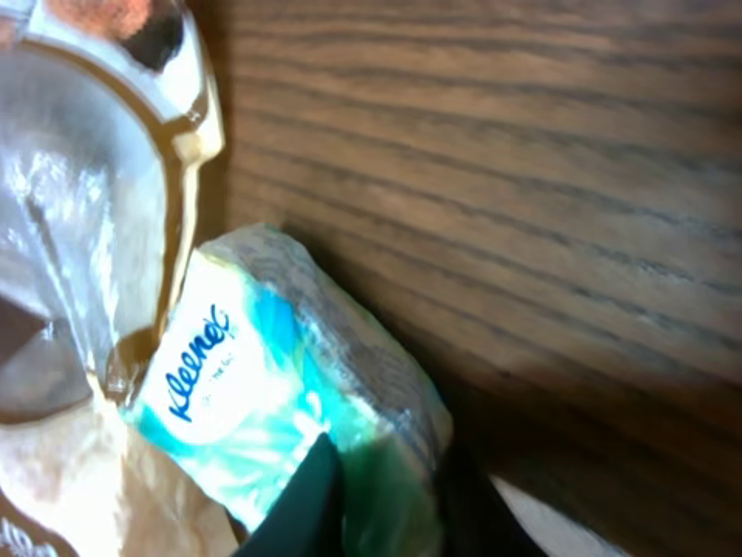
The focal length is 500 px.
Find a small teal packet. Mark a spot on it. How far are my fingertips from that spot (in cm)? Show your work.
Where the fingertips would meet: pixel (405, 460), depth ≈ 9.5 cm
Small teal packet: pixel (279, 370), depth ≈ 9.1 cm
Ahead = object depth - fingertip depth = 9.1 - 9.5 = -0.4 cm
Right of the fingertips ≈ -2.3 cm
Down from the fingertips ≈ -1.8 cm
Total distance = √(ahead² + right² + down²) = √((-0.4)² + (-2.3)² + (-1.8)²) = 2.9 cm
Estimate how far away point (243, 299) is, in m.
0.094
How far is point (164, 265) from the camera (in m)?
0.124
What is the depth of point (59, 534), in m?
0.132
